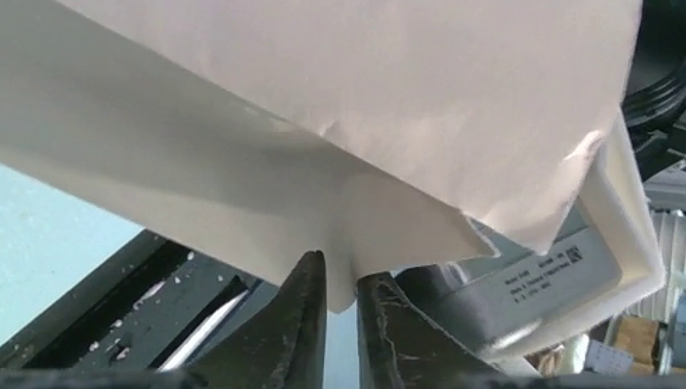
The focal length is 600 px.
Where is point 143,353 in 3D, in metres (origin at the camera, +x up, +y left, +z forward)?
(-0.095, 0.120, 0.364)

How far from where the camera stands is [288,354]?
8.3 cm

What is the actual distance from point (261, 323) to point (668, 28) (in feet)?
0.44

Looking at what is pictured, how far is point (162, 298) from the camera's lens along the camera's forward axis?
37.1cm

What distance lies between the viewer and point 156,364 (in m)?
0.37

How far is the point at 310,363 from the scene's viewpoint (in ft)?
0.29

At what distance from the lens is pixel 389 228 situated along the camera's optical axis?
12.4 centimetres

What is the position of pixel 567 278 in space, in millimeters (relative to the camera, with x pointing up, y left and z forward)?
(-17, -46, 124)

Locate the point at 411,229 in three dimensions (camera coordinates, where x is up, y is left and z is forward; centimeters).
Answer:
(-0.7, -1.4, 12.0)

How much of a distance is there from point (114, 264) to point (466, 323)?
0.27m

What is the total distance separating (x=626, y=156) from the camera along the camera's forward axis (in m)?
0.13

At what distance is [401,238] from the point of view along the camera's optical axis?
12.2cm

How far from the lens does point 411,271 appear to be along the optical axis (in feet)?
0.41

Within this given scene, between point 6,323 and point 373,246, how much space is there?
0.24 meters

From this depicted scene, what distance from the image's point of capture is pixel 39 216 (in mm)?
301

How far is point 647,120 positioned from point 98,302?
291mm

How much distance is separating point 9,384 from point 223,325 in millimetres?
399
